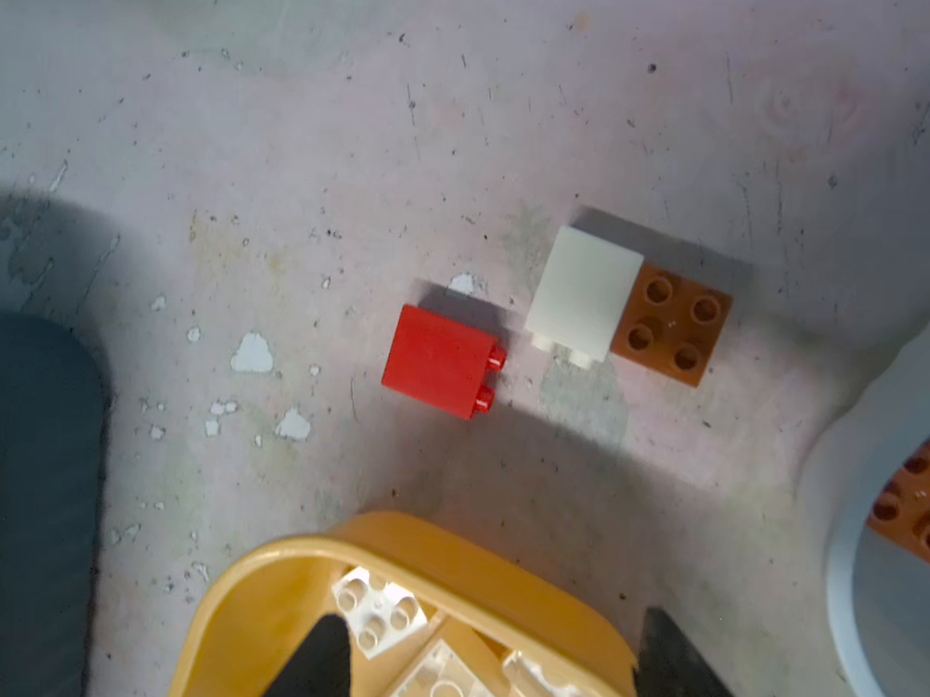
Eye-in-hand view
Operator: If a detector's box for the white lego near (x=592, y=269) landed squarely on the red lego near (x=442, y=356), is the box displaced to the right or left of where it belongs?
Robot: left
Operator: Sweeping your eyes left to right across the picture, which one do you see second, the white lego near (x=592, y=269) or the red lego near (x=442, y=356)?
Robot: the white lego
